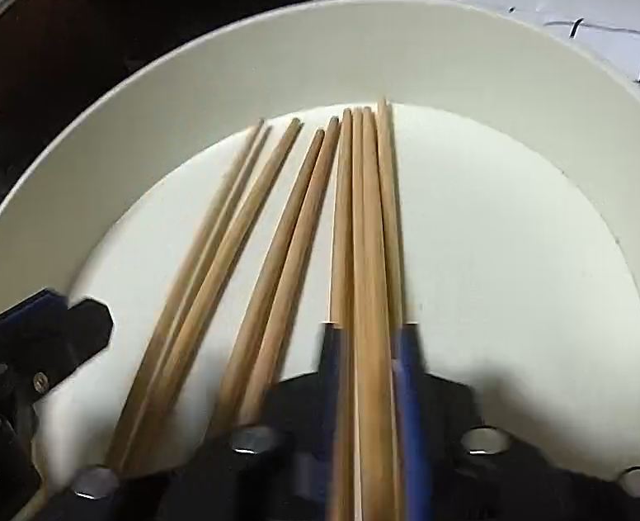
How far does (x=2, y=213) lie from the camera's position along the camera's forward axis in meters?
0.21

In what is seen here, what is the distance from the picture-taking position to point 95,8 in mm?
262

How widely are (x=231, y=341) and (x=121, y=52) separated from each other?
0.690 feet

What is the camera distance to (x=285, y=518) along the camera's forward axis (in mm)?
67

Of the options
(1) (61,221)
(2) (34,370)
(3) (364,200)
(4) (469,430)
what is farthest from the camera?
(1) (61,221)

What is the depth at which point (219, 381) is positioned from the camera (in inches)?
7.36

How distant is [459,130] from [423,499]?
18.2 centimetres

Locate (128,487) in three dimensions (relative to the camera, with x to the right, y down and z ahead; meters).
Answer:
(-0.030, 0.035, 0.069)

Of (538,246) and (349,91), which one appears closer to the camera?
(538,246)

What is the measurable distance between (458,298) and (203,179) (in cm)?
14.7

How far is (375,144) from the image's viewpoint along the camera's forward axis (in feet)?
0.74

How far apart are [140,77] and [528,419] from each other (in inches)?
9.00

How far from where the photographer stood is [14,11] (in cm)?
21.7

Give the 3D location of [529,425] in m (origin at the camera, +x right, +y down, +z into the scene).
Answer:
(0.065, 0.053, 0.144)

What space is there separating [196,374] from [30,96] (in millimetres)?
198

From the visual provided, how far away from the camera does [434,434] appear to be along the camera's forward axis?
0.08 meters

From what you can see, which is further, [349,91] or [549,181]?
[349,91]

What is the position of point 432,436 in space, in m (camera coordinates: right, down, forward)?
(0.018, 0.030, 0.081)

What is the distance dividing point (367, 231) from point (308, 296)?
0.03 meters

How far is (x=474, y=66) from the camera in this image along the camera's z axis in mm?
194

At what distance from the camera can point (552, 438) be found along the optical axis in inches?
5.49

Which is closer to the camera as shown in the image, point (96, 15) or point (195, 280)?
point (195, 280)

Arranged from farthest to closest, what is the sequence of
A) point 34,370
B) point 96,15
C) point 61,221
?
point 96,15 > point 61,221 > point 34,370
